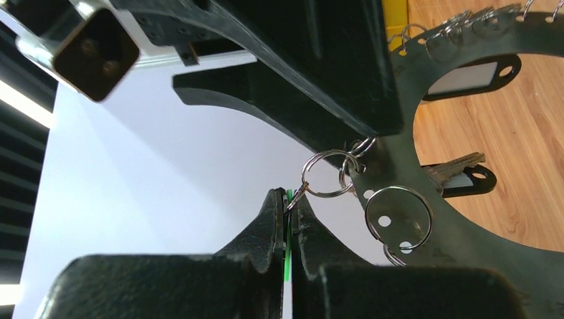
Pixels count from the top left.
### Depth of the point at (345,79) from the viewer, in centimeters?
10.5 centimeters

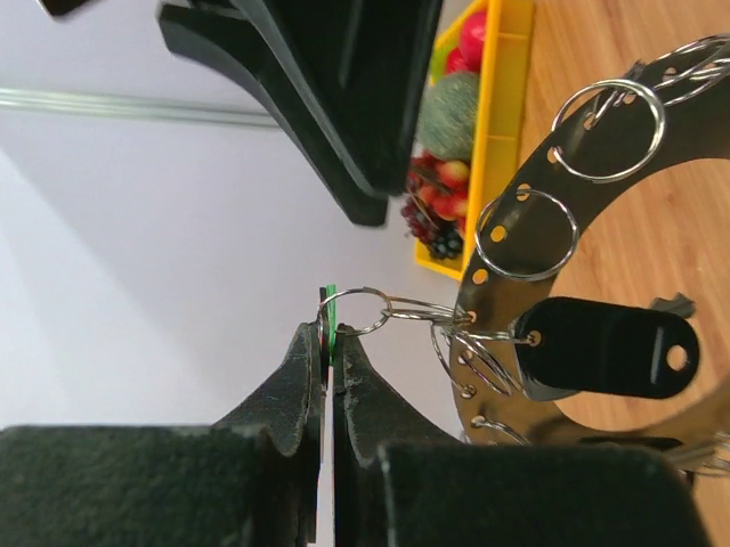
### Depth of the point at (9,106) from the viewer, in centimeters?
87.4 centimeters

